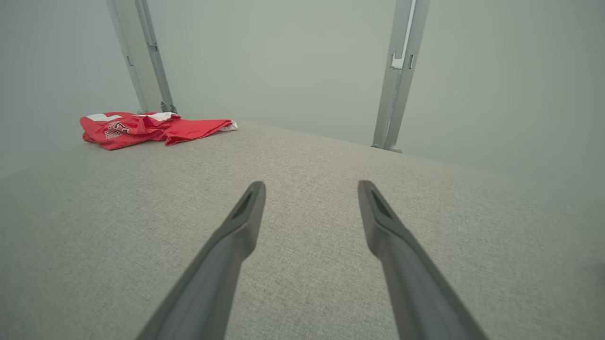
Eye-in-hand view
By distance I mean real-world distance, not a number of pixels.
How far off is pixel (520, 76) from pixel (151, 131)?
~31.3 inches

Where along the depth axis is pixel (420, 272), counting from the camera?
~2.6 inches

Which of pixel (151, 131) or pixel (236, 192) is the shorter distance from the camera?
pixel (236, 192)

Which object has the greater depth, pixel (153, 130) or pixel (194, 74)?
pixel (194, 74)

